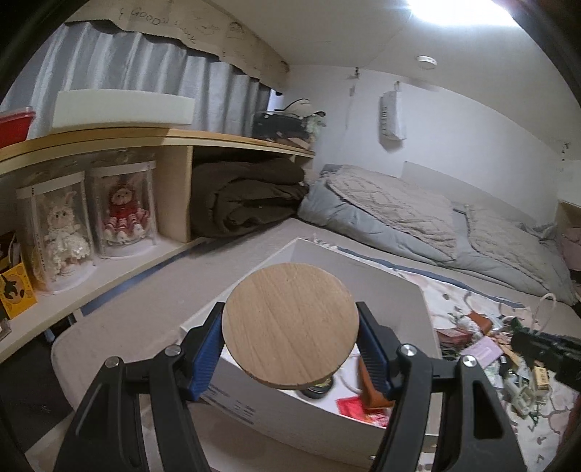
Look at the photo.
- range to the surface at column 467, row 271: 79.6 centimeters
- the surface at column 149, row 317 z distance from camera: 32.7 centimeters
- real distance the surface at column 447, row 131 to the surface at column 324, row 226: 101.9 centimeters
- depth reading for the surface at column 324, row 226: 97.0 centimeters
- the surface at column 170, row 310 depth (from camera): 35.6 centimeters
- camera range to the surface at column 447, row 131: 96.1 centimeters
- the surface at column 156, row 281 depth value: 42.1 centimeters
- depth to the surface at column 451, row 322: 44.3 centimeters
